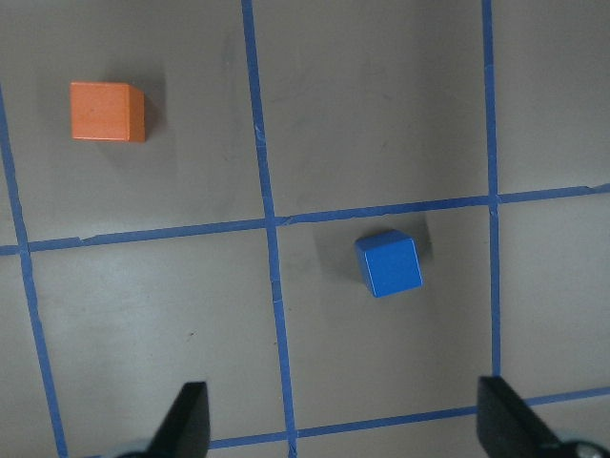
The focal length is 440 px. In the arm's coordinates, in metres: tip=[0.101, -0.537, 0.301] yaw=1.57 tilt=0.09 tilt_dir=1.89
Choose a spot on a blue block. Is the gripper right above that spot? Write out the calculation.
Blue block: at (388, 261)
Going straight down, the gripper lands at: (295, 260)
Gap right in the image ≈ 0.085 m
Gap up in the image ≈ 0.004 m
Image right, in the arm's axes = (cos(yaw), sin(yaw)) = (cos(1.57), sin(1.57)) = (0.001, 1.000)
Image up, in the arm's axes = (-sin(yaw), cos(yaw)) = (-1.000, 0.001)
Move = gap right × image right + gap up × image up = 0.085 × (0.001, 1.000) + 0.004 × (-1.000, 0.001) = (-0.004, 0.085) m
New position = tip + move = (0.101, -0.537) + (-0.004, 0.085) = (0.097, -0.452) m
Length of the move = √((-0.004)² + 0.085²) = 0.085 m
Lined up (within 0.02 m)? 0.085 ≥ 0.02, so no
